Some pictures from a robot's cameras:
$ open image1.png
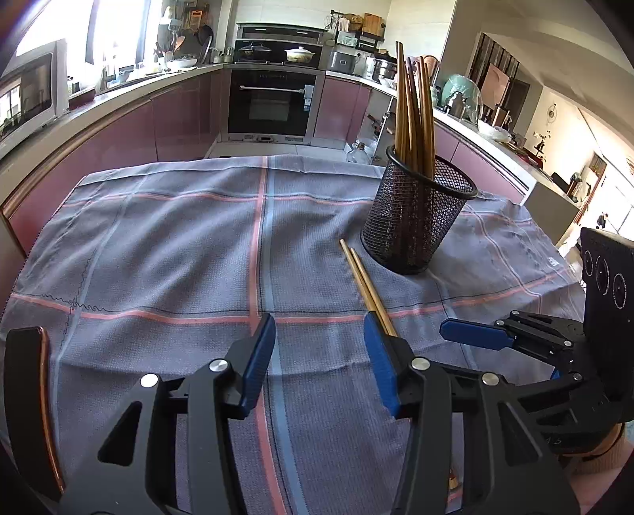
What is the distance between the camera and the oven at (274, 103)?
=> 1907 mm.
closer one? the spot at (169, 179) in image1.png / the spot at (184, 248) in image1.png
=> The spot at (184, 248) in image1.png.
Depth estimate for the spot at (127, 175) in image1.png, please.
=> 241 mm.
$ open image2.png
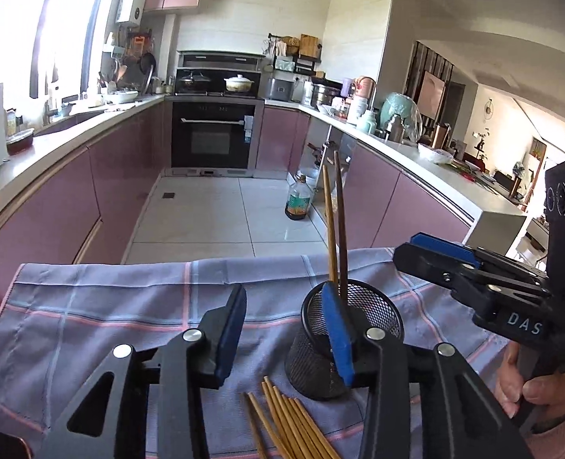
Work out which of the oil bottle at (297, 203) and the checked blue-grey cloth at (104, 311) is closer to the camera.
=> The checked blue-grey cloth.
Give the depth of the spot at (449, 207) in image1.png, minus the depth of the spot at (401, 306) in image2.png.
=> -139 mm.
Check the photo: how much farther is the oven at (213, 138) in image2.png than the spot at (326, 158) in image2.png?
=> 381 mm.
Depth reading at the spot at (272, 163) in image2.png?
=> 2369 mm.
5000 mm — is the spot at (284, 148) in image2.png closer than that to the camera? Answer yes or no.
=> Yes.
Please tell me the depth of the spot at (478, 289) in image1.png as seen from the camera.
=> 224 mm.
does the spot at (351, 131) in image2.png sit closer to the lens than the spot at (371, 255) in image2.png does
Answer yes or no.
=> No.
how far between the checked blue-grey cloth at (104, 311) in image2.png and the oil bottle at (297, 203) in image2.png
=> 1640 mm.
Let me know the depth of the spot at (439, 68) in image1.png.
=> 1206 mm.
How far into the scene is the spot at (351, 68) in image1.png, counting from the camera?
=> 1815 mm.
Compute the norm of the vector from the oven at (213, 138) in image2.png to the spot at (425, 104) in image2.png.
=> 3201 mm.
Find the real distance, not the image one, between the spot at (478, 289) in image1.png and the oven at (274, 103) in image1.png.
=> 2291 mm.
